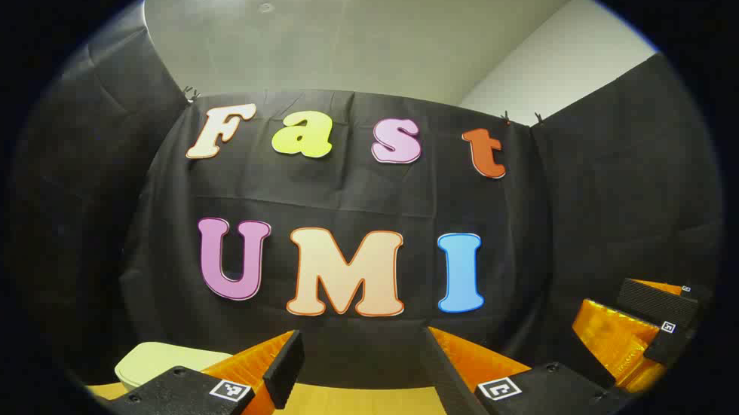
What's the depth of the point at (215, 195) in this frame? 71.7 centimetres
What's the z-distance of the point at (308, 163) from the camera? 80.2 centimetres
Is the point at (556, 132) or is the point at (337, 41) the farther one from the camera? The point at (337, 41)
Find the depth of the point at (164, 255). 64.0 centimetres
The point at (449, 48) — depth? 156.7 centimetres
